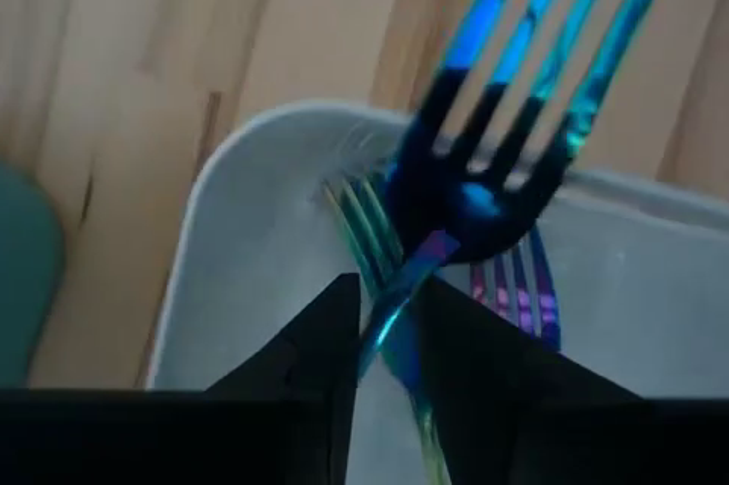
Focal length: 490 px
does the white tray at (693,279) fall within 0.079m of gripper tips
no
